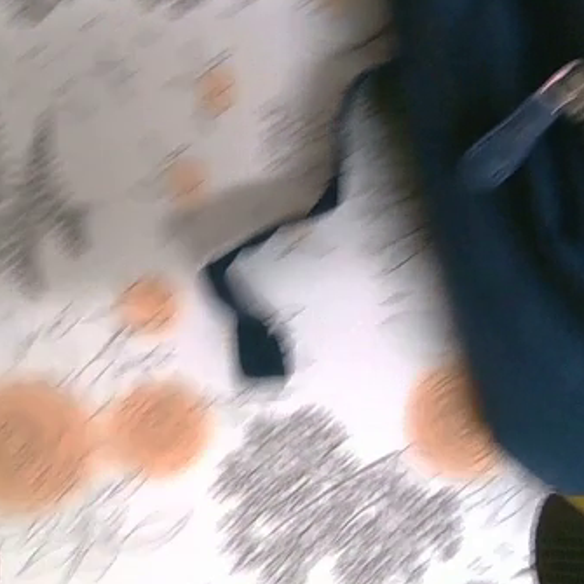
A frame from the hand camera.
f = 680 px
The planar move that aligns the end effector with the metal zip slider near (576, 91) is 85 millimetres to the right and 39 millimetres up.
Along the tool axis, the navy strap near (262, 359) sits beyond the tool tip by 121 millimetres.
